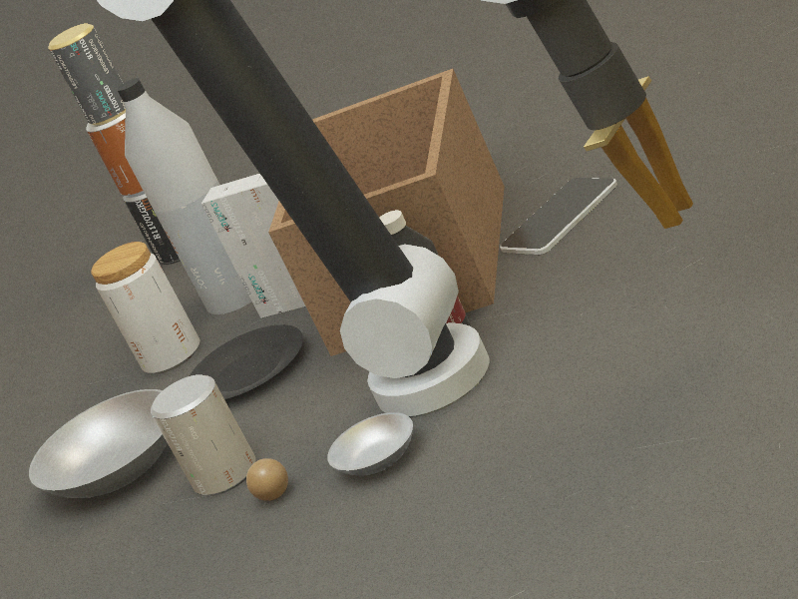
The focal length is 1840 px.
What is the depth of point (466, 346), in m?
1.92
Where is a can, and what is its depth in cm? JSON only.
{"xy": [89, 73], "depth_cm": 242.5}
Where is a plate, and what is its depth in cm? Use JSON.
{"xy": [250, 358], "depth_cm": 218.0}
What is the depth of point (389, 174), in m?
2.31
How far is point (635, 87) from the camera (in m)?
1.69
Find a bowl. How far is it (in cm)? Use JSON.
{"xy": [371, 444], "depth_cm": 188.8}
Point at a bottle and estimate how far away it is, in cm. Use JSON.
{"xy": [180, 195], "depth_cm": 225.6}
